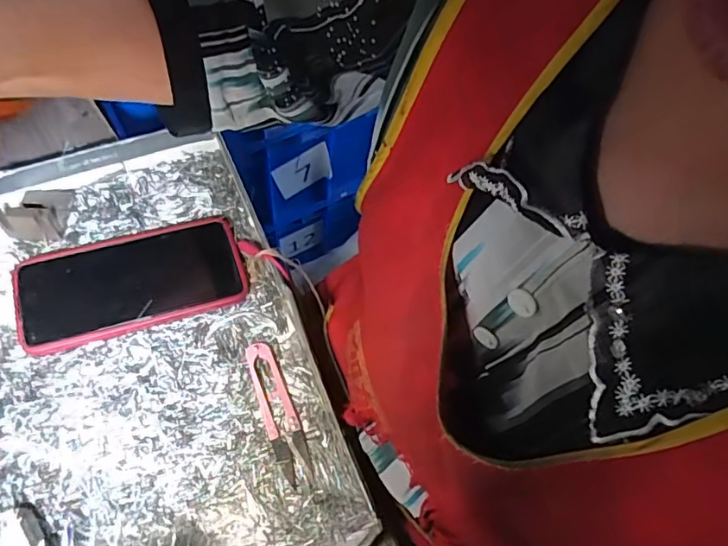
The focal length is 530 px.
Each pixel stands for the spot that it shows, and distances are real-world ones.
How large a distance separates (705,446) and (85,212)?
43.7cm

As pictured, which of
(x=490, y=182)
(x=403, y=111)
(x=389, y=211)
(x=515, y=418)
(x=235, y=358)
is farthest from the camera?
(x=235, y=358)

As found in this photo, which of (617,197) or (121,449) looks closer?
(617,197)

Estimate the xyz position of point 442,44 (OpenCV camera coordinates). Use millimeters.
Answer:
(35, -102, 237)

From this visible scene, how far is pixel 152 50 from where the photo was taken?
285 mm

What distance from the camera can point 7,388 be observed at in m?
0.347

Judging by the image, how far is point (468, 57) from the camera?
0.223 metres

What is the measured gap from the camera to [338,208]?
1.009m

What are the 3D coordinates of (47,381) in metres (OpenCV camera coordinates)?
(-0.215, 0.074, 0.351)

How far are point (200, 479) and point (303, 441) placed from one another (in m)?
0.072

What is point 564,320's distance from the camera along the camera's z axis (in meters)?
0.207

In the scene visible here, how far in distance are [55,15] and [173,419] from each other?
0.252 m

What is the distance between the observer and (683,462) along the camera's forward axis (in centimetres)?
18.3

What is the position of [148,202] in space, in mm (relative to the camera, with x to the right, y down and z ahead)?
(-182, -59, 439)

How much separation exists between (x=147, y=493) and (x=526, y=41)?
33.6 cm

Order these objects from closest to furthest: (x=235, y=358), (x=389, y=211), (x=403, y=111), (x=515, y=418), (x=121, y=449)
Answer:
(x=515, y=418), (x=403, y=111), (x=389, y=211), (x=121, y=449), (x=235, y=358)

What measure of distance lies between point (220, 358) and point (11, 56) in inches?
8.95

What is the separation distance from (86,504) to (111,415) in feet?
0.182

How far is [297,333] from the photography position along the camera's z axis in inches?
15.75

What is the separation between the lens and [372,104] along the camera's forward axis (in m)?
0.401

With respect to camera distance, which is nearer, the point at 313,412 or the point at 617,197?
the point at 617,197

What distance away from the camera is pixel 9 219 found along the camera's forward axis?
391mm

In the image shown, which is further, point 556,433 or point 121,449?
point 121,449
